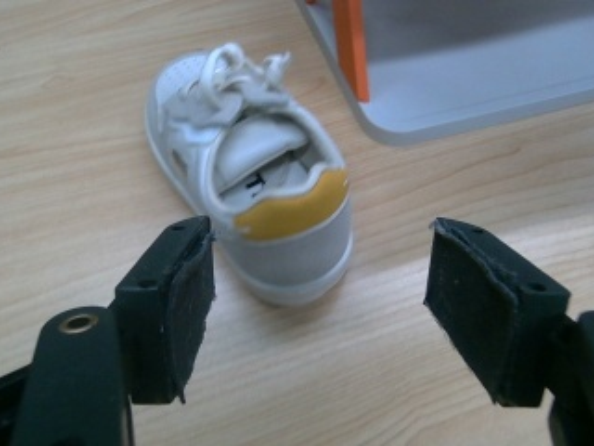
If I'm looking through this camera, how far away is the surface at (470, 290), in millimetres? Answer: Roughly 85 millimetres from the viewpoint.
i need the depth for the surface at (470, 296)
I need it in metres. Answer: About 0.085 metres.
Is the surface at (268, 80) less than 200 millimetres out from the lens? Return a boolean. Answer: True
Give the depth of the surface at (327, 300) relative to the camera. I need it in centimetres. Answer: Approximately 19.8 centimetres.
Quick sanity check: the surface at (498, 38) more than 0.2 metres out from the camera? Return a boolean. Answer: True
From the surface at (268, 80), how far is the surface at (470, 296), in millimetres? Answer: Estimated: 123 millimetres.
